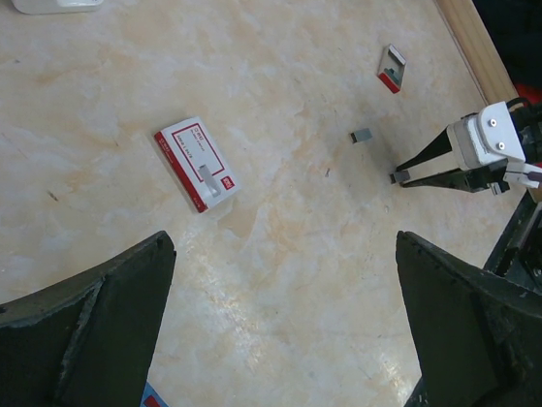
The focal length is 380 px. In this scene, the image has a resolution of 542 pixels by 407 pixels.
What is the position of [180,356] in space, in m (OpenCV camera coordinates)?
(-0.061, 0.103, 0.260)

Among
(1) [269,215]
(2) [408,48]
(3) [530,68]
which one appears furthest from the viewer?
(3) [530,68]

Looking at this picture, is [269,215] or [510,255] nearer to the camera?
[269,215]

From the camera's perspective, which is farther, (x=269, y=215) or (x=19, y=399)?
(x=269, y=215)

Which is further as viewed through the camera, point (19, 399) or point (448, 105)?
point (448, 105)

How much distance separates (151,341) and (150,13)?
0.286 meters

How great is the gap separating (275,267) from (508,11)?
0.720 m

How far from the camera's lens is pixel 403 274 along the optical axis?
0.450 feet

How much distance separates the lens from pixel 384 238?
422 millimetres

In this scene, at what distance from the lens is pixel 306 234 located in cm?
35.5

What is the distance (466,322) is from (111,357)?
89 mm

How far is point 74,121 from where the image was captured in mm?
257

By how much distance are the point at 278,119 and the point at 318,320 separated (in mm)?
193

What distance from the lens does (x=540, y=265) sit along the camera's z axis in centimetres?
62.8

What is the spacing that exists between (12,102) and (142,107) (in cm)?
8.3

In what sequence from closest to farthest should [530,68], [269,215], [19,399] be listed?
[19,399], [269,215], [530,68]

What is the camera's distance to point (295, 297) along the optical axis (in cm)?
32.9

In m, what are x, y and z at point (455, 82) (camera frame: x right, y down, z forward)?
(0.327, -0.214, 0.652)

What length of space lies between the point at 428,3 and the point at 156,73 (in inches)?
23.28

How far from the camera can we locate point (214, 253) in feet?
0.966

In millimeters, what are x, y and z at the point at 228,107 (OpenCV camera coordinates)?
(-38, -87, 339)

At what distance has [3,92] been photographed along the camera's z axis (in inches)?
9.32

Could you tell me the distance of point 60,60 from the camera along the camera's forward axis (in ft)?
0.861
